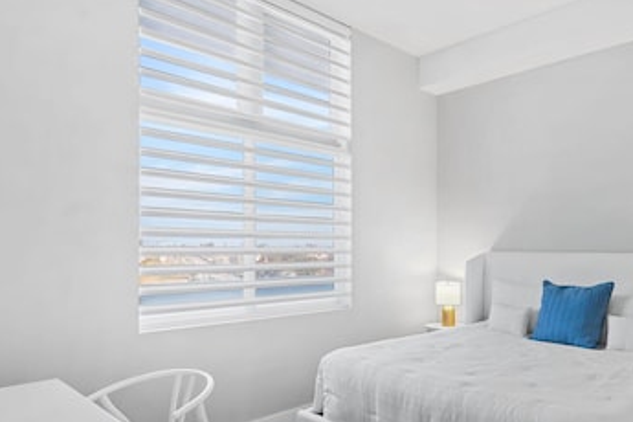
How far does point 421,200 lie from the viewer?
4.50 metres

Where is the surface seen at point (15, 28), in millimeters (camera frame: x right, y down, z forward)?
(-1309, -805, 2632)

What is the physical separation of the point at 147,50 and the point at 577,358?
2.85 meters

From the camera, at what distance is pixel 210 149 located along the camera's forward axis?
3.29m

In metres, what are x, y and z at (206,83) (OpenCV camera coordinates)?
(-0.61, -0.74, 3.24)

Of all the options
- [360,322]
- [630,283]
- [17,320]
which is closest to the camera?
[17,320]

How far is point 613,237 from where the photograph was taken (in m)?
3.37

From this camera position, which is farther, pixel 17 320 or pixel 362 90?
pixel 362 90

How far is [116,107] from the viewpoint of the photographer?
2895mm

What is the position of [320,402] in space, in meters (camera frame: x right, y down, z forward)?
(0.03, 1.05, 2.77)

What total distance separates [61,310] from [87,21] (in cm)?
142

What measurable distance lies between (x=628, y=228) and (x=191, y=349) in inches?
117

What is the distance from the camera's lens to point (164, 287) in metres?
3.01

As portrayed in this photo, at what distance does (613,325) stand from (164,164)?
9.05ft

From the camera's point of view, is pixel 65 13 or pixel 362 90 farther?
pixel 362 90

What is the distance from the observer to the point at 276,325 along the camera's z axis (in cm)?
345

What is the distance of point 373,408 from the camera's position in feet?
7.89

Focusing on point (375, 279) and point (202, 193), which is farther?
point (375, 279)

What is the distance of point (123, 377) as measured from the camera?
2840mm

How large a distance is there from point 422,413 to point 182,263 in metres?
1.64

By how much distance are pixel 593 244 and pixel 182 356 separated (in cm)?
287

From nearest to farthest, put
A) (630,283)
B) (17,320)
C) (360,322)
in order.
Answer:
(17,320)
(630,283)
(360,322)

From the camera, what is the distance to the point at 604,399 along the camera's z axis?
1841 mm
